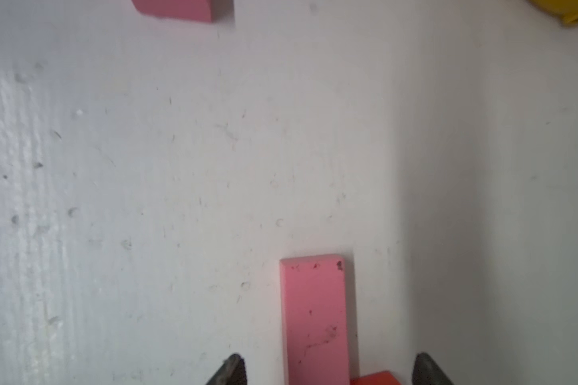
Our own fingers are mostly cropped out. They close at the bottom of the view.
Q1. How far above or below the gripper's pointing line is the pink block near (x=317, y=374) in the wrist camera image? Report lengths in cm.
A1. 2.6 down

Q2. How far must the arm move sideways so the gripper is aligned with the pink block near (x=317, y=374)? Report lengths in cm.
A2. 0.6 to the left

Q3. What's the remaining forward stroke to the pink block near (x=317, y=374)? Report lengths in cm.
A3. 1.6

